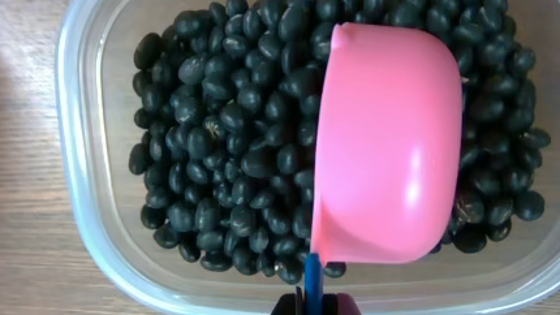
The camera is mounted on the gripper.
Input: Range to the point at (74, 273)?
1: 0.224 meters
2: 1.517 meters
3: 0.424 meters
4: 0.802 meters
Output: 1
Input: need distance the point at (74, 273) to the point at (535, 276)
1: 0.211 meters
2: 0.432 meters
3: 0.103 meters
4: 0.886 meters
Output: 1
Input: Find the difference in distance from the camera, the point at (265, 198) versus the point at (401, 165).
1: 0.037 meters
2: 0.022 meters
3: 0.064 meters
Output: 1
